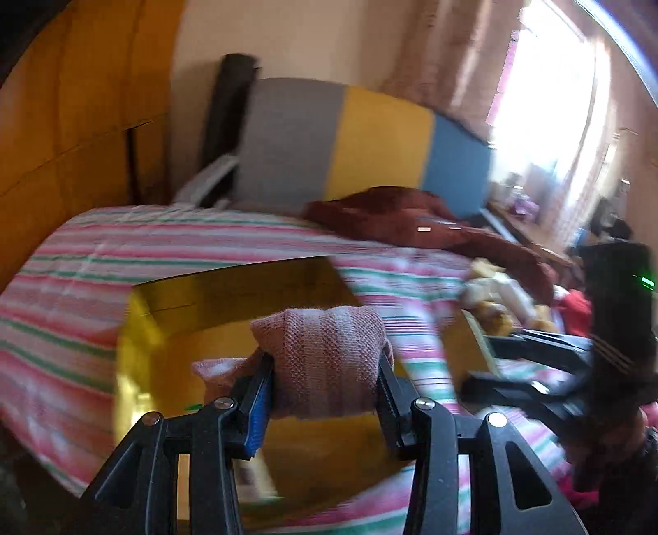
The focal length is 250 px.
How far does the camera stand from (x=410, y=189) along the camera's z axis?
614mm

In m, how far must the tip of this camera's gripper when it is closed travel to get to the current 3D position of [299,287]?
0.243

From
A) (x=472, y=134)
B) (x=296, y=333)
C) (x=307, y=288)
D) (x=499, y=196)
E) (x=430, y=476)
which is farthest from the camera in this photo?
(x=499, y=196)

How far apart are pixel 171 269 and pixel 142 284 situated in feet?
0.328

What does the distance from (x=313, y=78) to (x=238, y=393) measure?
129.4 centimetres

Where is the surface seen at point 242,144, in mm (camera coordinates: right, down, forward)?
(-322, -570, 858)

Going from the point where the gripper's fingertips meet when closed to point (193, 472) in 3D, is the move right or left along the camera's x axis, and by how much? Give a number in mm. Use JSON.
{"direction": "left", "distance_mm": 34}

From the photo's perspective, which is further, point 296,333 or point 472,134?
point 472,134

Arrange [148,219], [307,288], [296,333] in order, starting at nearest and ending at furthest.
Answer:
[296,333]
[307,288]
[148,219]

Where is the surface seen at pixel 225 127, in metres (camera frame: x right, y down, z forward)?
(-0.411, -0.678, 0.858)

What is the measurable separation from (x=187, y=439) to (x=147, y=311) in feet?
0.937

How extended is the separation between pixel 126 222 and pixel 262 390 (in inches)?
22.00

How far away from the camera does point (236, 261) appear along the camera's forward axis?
39.3 cm

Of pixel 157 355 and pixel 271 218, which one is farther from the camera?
pixel 271 218

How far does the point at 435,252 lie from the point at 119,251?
664 millimetres

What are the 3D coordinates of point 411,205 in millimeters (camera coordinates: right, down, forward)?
(221, -203, 581)

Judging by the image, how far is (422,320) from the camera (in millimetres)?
369

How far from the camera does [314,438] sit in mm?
222

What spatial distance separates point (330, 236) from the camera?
493 millimetres

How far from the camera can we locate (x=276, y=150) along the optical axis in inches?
34.57

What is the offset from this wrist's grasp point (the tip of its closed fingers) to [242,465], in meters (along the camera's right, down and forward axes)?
(-0.069, 0.116, 0.038)

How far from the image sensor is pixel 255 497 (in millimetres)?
150

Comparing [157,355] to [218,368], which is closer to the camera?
[218,368]

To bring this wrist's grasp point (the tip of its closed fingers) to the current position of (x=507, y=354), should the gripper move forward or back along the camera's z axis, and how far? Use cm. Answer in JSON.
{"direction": "forward", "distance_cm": 4.3}

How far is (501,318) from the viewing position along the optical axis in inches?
13.63

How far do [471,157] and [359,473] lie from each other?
4.005 feet

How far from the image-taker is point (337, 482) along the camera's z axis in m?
0.190
